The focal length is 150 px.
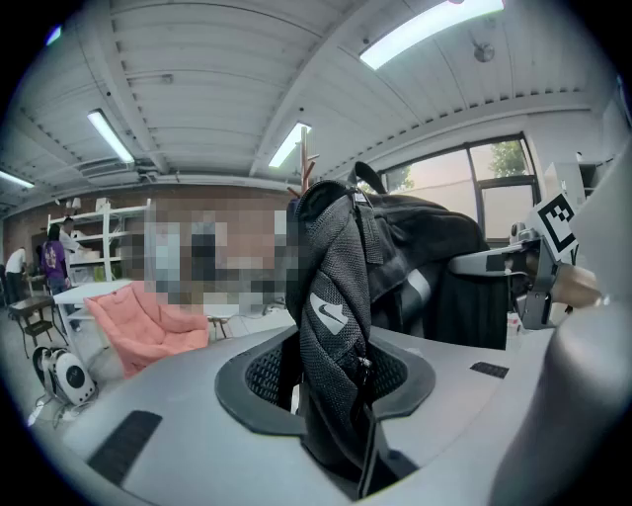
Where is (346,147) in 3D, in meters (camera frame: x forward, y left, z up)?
(2.407, -0.470, 1.917)

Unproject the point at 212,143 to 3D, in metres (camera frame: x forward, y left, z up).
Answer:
(1.847, 1.796, 1.805)

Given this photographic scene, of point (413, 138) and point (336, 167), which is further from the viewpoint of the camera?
point (336, 167)

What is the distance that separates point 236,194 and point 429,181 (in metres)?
3.84

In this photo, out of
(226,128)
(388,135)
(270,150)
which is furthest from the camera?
(270,150)

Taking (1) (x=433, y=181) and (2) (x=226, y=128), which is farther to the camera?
(1) (x=433, y=181)

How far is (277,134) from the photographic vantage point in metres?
1.96

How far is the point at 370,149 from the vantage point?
2435 millimetres

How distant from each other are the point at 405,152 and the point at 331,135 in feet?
4.13

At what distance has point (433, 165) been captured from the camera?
1955 millimetres

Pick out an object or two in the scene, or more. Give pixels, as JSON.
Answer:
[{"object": "black mesh shoulder strap", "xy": [331, 317]}]

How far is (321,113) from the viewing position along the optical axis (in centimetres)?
156.5

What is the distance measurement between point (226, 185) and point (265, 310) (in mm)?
2778

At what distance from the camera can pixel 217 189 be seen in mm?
2752

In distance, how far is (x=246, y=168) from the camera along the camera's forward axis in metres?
2.86

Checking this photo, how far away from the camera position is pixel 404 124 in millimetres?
1649

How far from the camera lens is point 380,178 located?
271.6cm

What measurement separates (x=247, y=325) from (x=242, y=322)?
0.12 m
